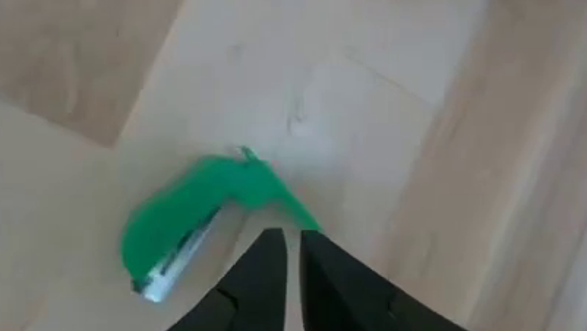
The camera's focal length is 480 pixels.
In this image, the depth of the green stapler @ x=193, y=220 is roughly 125 millimeters.
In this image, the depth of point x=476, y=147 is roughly 167 millimeters.
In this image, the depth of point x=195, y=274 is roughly 137 millimeters.
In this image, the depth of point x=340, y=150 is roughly 150 millimeters.
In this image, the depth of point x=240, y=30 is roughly 137 millimeters.
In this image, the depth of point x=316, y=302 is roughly 87 millimeters.
